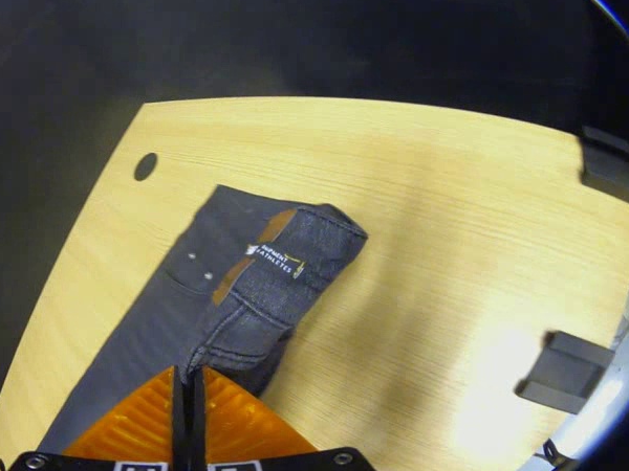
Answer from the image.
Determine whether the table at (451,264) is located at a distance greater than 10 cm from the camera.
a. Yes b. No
a
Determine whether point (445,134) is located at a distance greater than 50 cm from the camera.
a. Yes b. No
b
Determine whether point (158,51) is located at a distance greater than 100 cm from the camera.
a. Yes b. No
b
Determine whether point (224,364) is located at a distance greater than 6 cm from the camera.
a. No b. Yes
b
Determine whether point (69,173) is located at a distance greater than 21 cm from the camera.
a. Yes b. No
a
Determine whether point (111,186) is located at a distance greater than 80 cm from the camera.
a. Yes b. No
b
